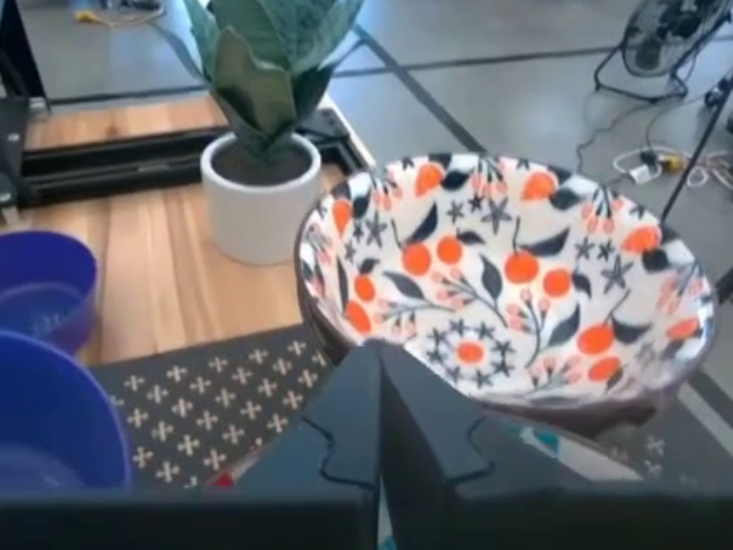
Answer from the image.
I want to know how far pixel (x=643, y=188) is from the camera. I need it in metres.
Pixel (x=643, y=188) sits about 2.212 m away.
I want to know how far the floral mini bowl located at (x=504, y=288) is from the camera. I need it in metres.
The floral mini bowl located at (x=504, y=288) sits about 0.222 m away.
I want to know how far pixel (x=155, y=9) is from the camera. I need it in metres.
Pixel (x=155, y=9) sits about 2.976 m away.
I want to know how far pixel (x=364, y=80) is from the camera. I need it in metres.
Pixel (x=364, y=80) sits about 2.760 m away.
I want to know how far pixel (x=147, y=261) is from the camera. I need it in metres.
Pixel (x=147, y=261) sits about 0.455 m away.
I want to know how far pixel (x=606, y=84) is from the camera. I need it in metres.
Pixel (x=606, y=84) sits about 2.887 m away.
